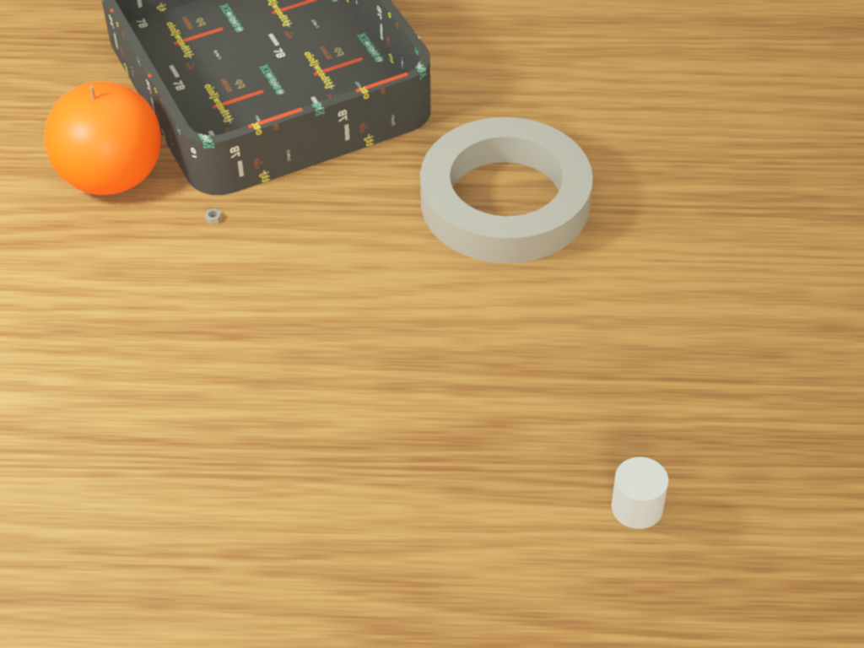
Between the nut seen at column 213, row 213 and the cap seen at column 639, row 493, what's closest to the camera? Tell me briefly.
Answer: The cap.
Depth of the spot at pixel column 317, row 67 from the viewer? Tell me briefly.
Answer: Approximately 1.20m.
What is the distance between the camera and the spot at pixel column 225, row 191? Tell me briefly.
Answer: 1.11m from the camera.
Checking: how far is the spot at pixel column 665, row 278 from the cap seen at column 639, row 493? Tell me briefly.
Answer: About 0.19m apart.
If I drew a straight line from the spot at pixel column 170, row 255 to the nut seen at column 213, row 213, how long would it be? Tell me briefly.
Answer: That's roughly 0.04m.
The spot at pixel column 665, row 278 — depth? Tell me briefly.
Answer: Around 1.06m.
